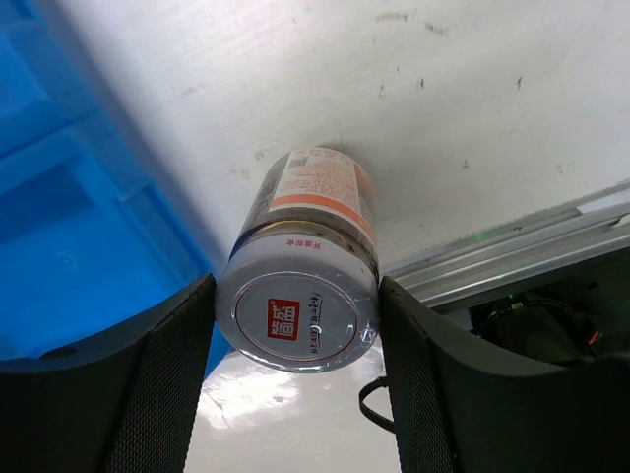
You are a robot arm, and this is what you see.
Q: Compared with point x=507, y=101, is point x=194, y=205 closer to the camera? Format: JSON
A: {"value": false}
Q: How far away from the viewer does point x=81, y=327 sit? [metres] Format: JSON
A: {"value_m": 0.317}
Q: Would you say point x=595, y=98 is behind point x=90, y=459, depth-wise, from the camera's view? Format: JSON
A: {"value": true}
